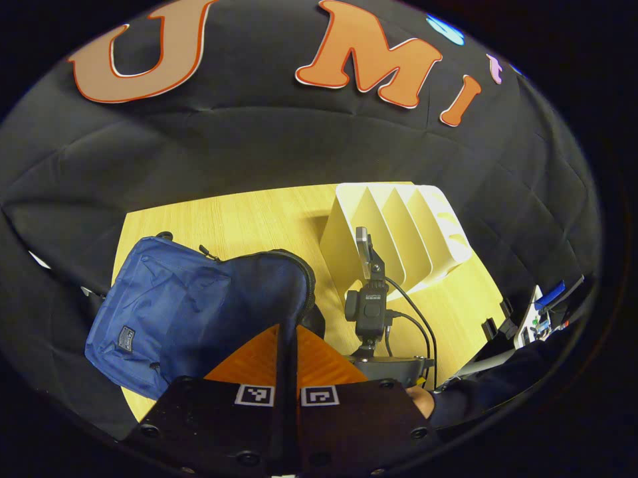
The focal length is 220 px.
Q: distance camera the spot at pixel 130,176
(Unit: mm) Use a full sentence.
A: In camera coordinates, the spot at pixel 130,176 has a depth of 355 millimeters.
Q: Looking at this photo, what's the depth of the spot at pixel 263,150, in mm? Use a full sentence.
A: The range from the camera to the spot at pixel 263,150 is 478 millimeters.
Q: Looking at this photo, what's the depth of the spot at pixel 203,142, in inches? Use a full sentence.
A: The distance between the lens and the spot at pixel 203,142 is 15 inches.
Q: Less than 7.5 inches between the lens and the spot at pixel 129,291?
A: nope
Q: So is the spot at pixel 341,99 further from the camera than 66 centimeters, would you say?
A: nope
